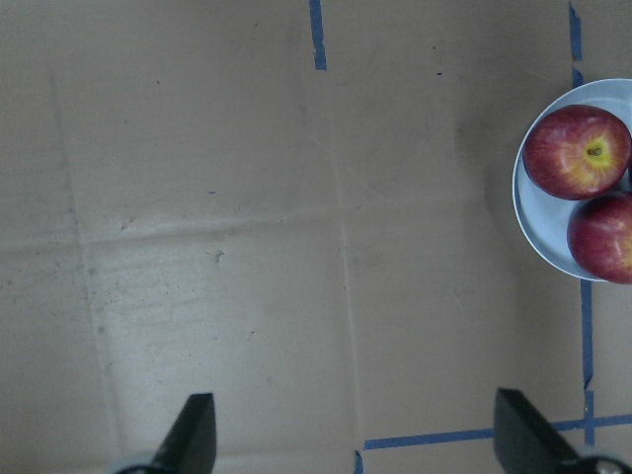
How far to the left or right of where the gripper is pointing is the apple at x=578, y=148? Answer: right by 19.2 centimetres
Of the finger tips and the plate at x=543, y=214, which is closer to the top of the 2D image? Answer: the plate at x=543, y=214
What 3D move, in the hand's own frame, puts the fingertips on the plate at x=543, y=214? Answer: right by 19.7 centimetres, up by 5.4 centimetres, forward by 27.0 centimetres
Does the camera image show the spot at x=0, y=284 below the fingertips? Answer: no
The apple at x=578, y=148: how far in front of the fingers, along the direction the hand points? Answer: 20.9 centimetres
